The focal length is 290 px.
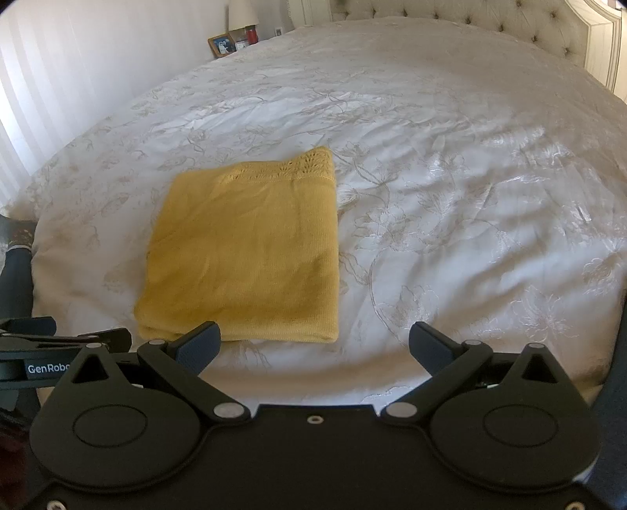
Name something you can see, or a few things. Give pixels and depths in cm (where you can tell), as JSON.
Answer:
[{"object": "red container", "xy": [251, 35], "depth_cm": 116.9}, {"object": "tufted headboard", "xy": [489, 19]}]

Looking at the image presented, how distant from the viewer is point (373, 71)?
0.61 m

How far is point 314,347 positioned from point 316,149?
0.25 metres

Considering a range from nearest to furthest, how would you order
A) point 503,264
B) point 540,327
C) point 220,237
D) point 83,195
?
point 540,327, point 503,264, point 220,237, point 83,195

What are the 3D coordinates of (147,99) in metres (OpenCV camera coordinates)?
(-0.540, -0.515, 0.697)

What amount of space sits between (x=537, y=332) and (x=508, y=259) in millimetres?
83

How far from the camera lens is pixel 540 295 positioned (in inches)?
8.79

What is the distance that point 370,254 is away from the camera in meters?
0.28

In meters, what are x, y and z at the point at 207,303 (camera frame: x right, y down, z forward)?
(-0.101, 0.039, 0.250)

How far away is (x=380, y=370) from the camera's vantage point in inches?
8.55

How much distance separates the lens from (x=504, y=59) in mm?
593

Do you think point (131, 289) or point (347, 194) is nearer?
point (131, 289)

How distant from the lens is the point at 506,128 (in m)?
0.39

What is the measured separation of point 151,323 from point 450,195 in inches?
13.97

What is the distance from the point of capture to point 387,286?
0.865 ft

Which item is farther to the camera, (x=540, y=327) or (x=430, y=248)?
(x=430, y=248)

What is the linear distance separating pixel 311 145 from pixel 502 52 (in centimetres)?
83.2

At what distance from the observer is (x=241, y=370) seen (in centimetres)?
22.8
